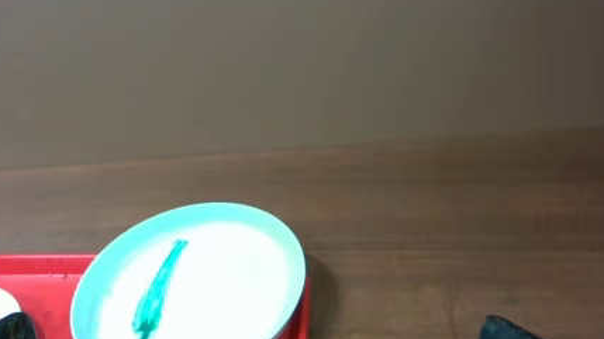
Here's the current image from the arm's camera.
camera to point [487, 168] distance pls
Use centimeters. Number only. 53.6
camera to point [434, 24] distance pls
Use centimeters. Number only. 55.4
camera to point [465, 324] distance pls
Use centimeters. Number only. 33.1
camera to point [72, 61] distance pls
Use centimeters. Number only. 58.7
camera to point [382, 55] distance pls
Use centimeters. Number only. 57.2
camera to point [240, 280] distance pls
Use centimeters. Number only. 37.5
